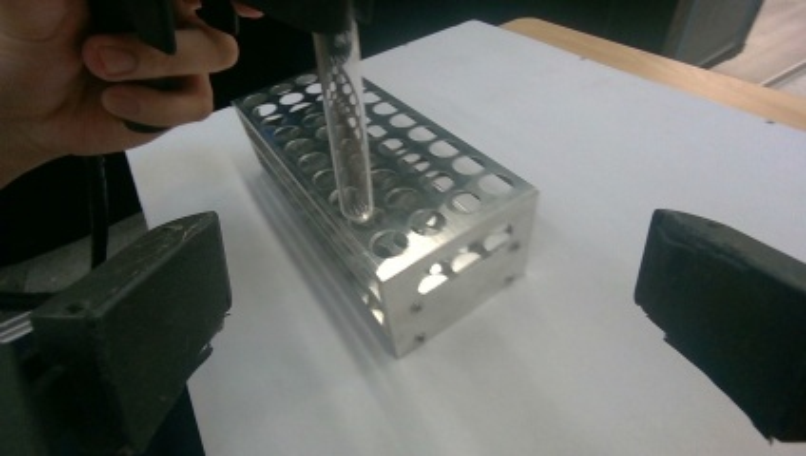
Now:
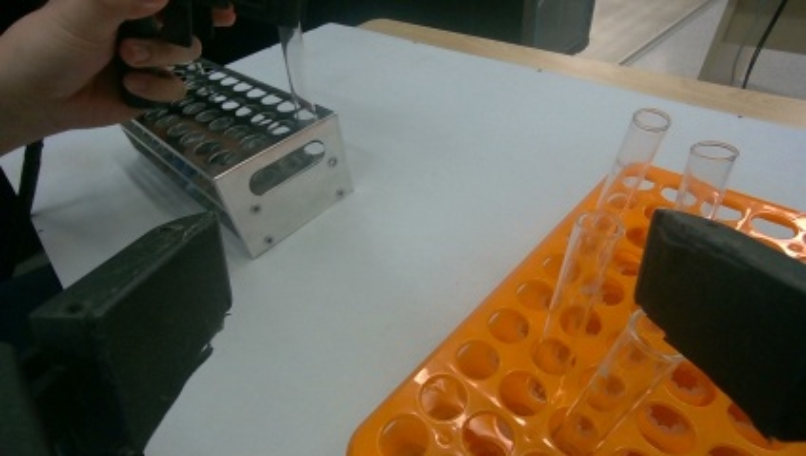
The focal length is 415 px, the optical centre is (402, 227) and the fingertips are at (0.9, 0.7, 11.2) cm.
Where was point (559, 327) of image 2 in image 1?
out of view
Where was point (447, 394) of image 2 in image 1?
out of view
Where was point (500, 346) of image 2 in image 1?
out of view
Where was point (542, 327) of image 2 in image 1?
out of view
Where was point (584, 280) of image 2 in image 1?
out of view
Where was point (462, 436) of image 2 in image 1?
out of view
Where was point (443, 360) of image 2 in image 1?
out of view
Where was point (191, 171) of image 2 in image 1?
[330, 230]
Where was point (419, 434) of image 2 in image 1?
out of view
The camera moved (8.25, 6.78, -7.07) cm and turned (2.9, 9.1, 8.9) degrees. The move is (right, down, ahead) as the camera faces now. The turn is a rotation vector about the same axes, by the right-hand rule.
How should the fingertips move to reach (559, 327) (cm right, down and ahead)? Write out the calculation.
Match in image 1: out of view, so can't triangulate
Estimated depth ≈ 16.4 cm
Right of the camera = (x - centre x) × depth / focal length = (559 - 402) × 16.4 / 415 = 6.2 cm
Down from the camera = (y - centre y) × depth / focal length = (327 - 227) × 16.4 / 415 = 4.0 cm
From the fingertips = (right, down, depth) - fingertips = (6.2, 4.0, 16.4) - (0.9, 0.7, 11.2) = (5.3, 3.3, 5.2) cm
If I closed now, would that point be between the fingertips? no
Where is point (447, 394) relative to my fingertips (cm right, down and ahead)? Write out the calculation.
Match in image 1: out of view, so can't triangulate
Estimated depth ≈ 16.8 cm
Right of the camera = (x - centre x) × depth / focal length = (447 - 402) × 16.8 / 415 = 1.8 cm
Down from the camera = (y - centre y) × depth / focal length = (394 - 227) × 16.8 / 415 = 6.8 cm
From the fingertips = (right, down, depth) - fingertips = (1.8, 6.8, 16.8) - (0.9, 0.7, 11.2) = (0.9, 6.1, 5.6) cm
If I closed now, would that point be between the fingertips? no
